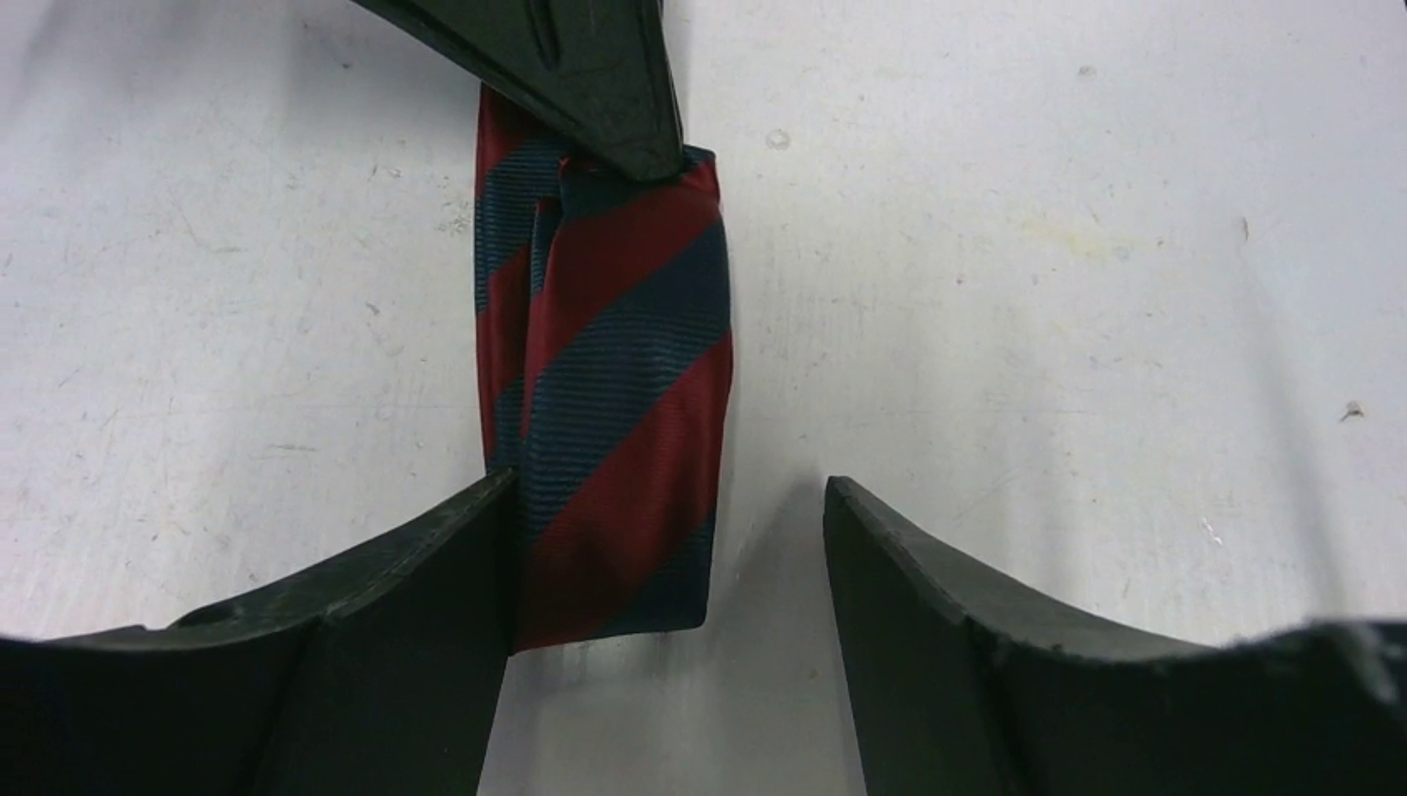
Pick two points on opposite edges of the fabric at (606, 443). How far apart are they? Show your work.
Real size ≈ 9.1 cm
Edge pixels: (598, 167), (613, 633)
Apparent size = √((613 − 598)² + (633 − 167)²) = 466 px
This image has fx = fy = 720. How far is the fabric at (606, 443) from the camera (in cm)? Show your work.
Depth = focal length × real size / apparent size = 720 × 9.1 / 466 = 14.1 cm
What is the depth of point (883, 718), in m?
0.099
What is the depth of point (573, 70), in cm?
14.2
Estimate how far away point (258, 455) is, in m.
0.157
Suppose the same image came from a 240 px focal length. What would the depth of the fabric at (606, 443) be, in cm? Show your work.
Depth = focal length × real size / apparent size = 240 × 9.1 / 466 = 4.7 cm
